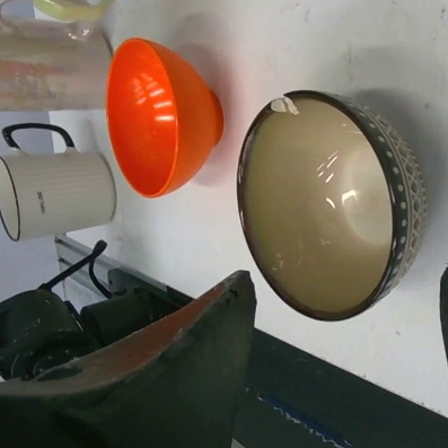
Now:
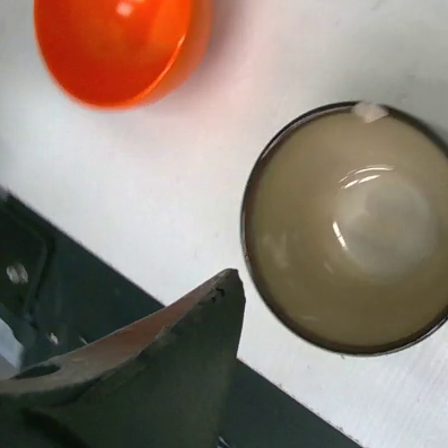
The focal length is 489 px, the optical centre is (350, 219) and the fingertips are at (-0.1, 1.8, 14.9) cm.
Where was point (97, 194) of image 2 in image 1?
[205, 264]
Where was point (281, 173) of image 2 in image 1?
[262, 189]
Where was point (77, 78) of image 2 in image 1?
[145, 182]
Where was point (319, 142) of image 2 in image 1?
[278, 149]
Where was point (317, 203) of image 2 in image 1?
[312, 201]
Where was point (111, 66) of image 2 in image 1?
[161, 163]
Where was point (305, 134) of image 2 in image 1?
[260, 148]
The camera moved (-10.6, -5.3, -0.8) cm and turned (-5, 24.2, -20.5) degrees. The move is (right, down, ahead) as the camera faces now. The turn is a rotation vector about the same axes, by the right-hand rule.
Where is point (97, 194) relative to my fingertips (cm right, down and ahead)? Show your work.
Match in image 1: (205, 264)
Lens distortion: small
Corrected for the turn = (205, 264) rotated by (5, -24.2, 20.5) degrees = (-67, 116)
Disparity in x = -67 - 97 = -164 px
Pixels from centre = -67 - 350 = -417 px
Depth = (focal length · move right - pixels from centre · move ahead) / disparity = (489 · (-10.6) - (-417) · (-0.8)) / (-164) = (-5183.4 - 333.6) / (-164) = -5517 / (-164) = 33.6 cm
Right of the camera = (x - centre x) · depth / focal length = (97 - 350) · 33.6 / 489 = -17.4 cm
Down from the camera = (y - centre y) · depth / focal length = (194 - 219) · 33.6 / 489 = -1.7 cm
Offset = (right, down, depth) - fingertips = (-17.4, -1.7, 33.6) - (-0.1, 1.8, 14.9) = (-17.3, -3.5, 18.7) cm
Between the fingers? no
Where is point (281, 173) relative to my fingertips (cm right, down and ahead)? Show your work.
Match in image 1: (262, 189)
Lens distortion: small
Corrected for the turn = (262, 189) rotated by (5, -24.2, 20.5) degrees = (47, 60)
Disparity in x = 47 - 281 = -234 px
Pixels from centre = 47 - 350 = -303 px
Depth = (focal length · move right - pixels from centre · move ahead) / disparity = (489 · (-10.6) - (-303) · (-0.8)) / (-234) = (-5183.4 - 242.4) / (-234) = -5425.8 / (-234) = 23.2 cm
Right of the camera = (x - centre x) · depth / focal length = (281 - 350) · 23.2 / 489 = -3.3 cm
Down from the camera = (y - centre y) · depth / focal length = (173 - 219) · 23.2 / 489 = -2.2 cm
Offset = (right, down, depth) - fingertips = (-3.3, -2.2, 23.2) - (-0.1, 1.8, 14.9) = (-3.2, -4.0, 8.3) cm
Between the fingers? no
